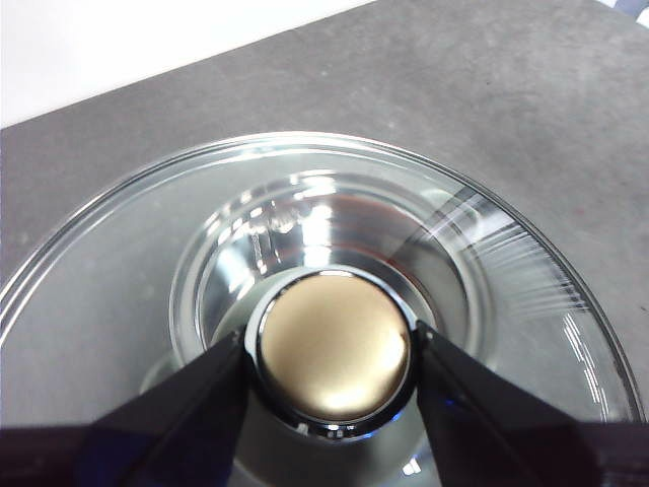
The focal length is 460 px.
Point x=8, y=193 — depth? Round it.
57 centimetres
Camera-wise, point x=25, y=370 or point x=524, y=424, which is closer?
Point x=524, y=424
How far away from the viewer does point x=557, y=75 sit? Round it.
75 centimetres
